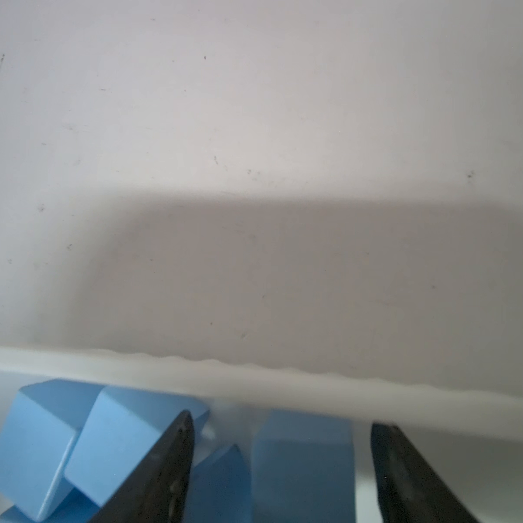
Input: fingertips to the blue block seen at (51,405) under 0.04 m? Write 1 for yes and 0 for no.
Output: 0
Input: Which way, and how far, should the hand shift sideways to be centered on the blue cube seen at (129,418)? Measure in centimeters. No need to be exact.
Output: My estimate is 5 cm left.
